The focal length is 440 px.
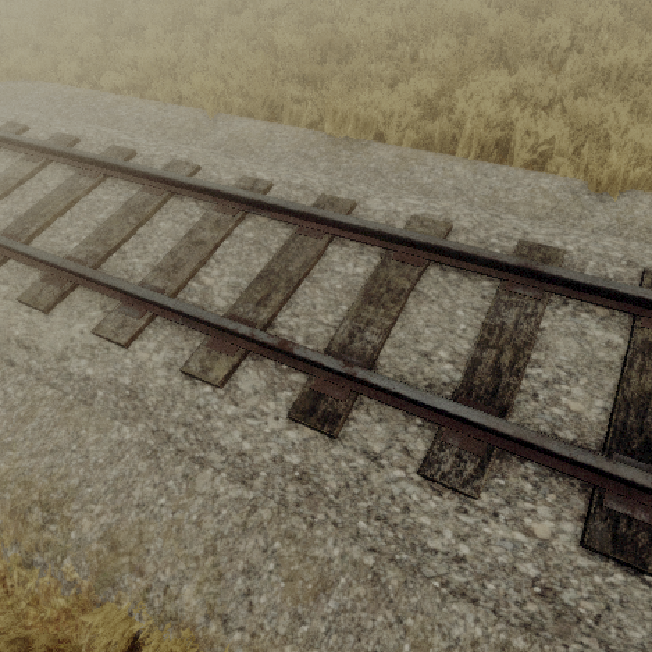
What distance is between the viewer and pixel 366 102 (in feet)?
22.2

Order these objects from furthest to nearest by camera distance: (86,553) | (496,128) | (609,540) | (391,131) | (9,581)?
(391,131) → (496,128) → (9,581) → (86,553) → (609,540)

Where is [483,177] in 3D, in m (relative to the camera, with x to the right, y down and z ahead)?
(1.82, -1.68, 5.14)

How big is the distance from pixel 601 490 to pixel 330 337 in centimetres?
231

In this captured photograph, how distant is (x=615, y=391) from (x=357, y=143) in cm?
436

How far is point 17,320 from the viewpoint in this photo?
463 cm

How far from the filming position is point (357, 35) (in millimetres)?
7995

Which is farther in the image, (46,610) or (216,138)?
(216,138)

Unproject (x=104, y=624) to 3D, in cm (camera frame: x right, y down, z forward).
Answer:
(-148, 203, 295)

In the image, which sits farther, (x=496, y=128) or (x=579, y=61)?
(x=579, y=61)

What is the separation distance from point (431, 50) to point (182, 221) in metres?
5.32

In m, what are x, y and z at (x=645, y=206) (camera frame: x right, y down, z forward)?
(3.29, -1.21, 4.45)

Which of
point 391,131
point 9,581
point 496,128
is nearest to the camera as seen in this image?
point 9,581

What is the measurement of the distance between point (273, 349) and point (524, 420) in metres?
2.05

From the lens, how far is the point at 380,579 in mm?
2756

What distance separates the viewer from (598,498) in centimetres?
264

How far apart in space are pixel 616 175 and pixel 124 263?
521 cm

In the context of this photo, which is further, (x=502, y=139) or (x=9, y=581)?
(x=502, y=139)

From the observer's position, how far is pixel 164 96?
795cm

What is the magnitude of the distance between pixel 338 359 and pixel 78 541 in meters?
2.35

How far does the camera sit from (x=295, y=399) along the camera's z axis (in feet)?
11.6

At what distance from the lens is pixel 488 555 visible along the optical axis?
262cm

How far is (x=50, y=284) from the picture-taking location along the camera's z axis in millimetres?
4776
